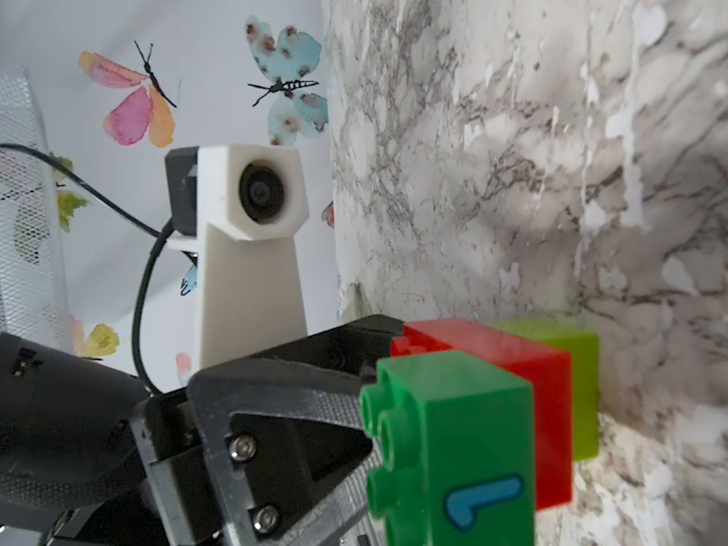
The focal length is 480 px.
Question: Can you tell how far the spot at [255, 3] is from the camera?
Answer: 651 millimeters

Question: How far would I have to move to get from the spot at [622, 446] to the spot at [63, 294] in a straight line?
Answer: 618 millimeters

Question: Not the pixel distance, the real one: how far is the spot at [361, 231] from the spot at [208, 132]?
Answer: 333 millimeters

Question: How do the spot at [63, 294] and the spot at [666, 57] compare, which is closer to the camera?
Answer: the spot at [666, 57]

Question: How far back from the lens is the spot at [78, 503]?
Answer: 187 millimeters

